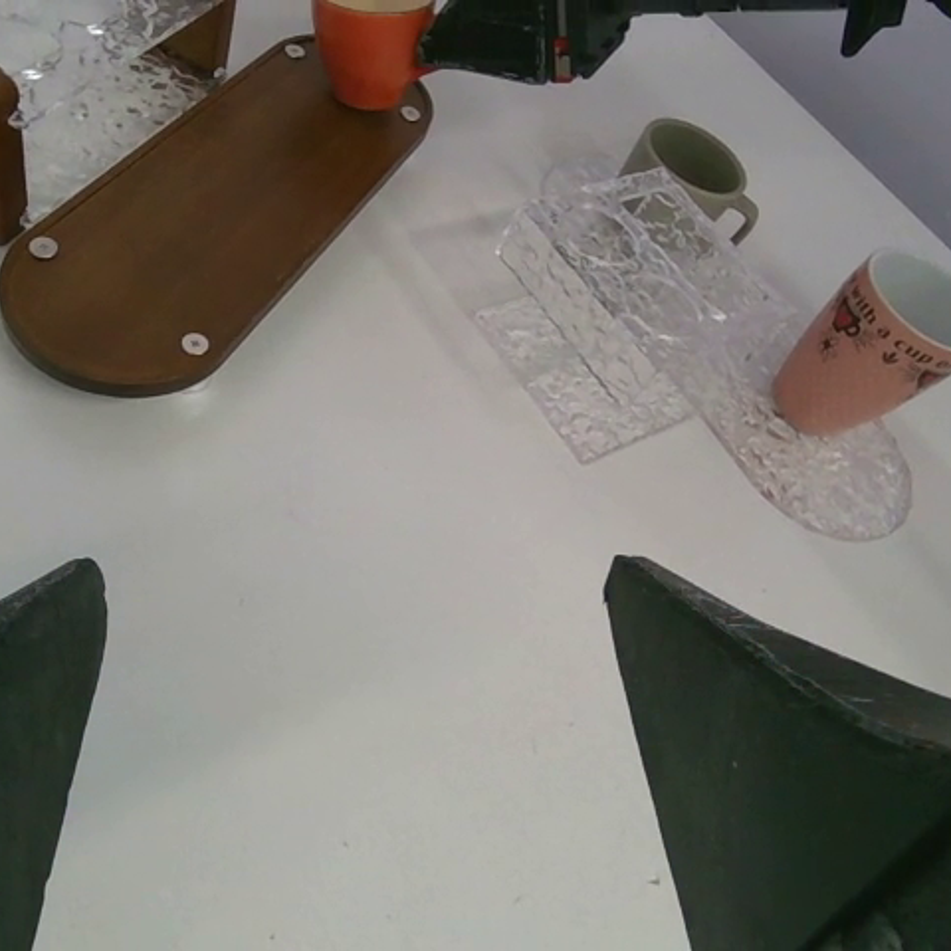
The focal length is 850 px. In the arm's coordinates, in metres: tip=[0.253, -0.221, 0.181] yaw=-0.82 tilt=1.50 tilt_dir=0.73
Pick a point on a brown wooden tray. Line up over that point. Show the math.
Brown wooden tray: pixel (149, 272)
Going straight down, the gripper lands at: (222, 815)
Gap right in the image ≈ -0.055 m
Gap up in the image ≈ 0.213 m
Image right, in the arm's axes = (cos(yaw), sin(yaw)) = (cos(-0.82), sin(-0.82)) = (0.682, -0.731)
Image up, in the arm's axes = (-sin(yaw), cos(yaw)) = (0.731, 0.682)
Move = gap right × image right + gap up × image up = -0.055 × (0.682, -0.731) + 0.213 × (0.731, 0.682) = (0.118, 0.185) m
Target = tip + move = (0.253, -0.221) + (0.118, 0.185) = (0.371, -0.036) m
Length of the move = √(0.118² + 0.185²) = 0.219 m
Lined up before the move (within 0.02 m)? 0.219 ≥ 0.02, so no
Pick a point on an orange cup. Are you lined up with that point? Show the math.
Orange cup: pixel (365, 44)
Going straight down, the gripper lands at: (222, 815)
Gap right in the image ≈ 0.028 m
Gap up in the image ≈ 0.348 m
Image right, in the arm's axes = (cos(yaw), sin(yaw)) = (cos(-0.82), sin(-0.82)) = (0.682, -0.731)
Image up, in the arm's axes = (-sin(yaw), cos(yaw)) = (0.731, 0.682)
Move = gap right × image right + gap up × image up = 0.028 × (0.682, -0.731) + 0.348 × (0.731, 0.682) = (0.273, 0.217) m
Target = tip + move = (0.253, -0.221) + (0.273, 0.217) = (0.526, -0.004) m
Length of the move = √(0.273² + 0.217²) = 0.349 m
Lined up (within 0.02 m)? 0.349 ≥ 0.02, so no
